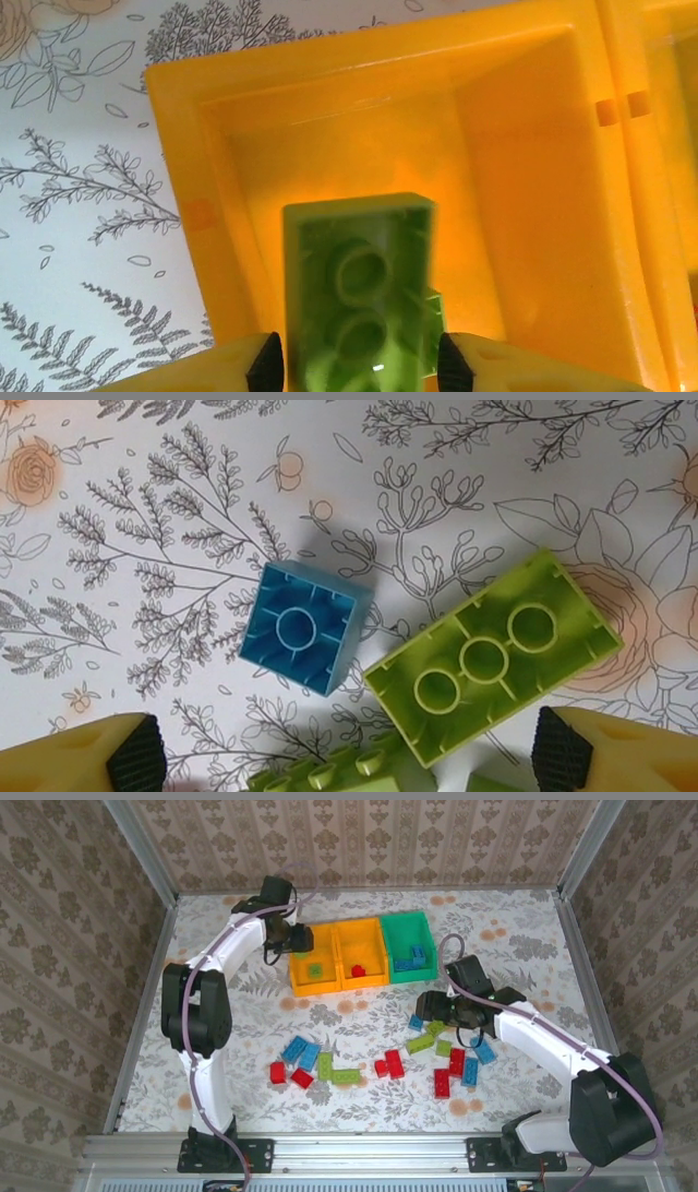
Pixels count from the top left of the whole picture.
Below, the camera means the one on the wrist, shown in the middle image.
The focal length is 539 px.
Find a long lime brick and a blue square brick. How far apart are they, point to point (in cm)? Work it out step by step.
Long lime brick: pixel (492, 652), depth ≈ 15.2 cm
Blue square brick: pixel (300, 624), depth ≈ 16.9 cm
Offset across the image ≈ 5.6 cm
Depth offset = 16.9 − 15.2 = 1.7 cm
Straight-line distance = √(offset across the image² + depth offset²) = √(5.6² + 1.7²) = 5.9 cm
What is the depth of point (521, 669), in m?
0.149
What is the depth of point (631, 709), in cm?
15.4
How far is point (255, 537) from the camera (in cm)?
19.3
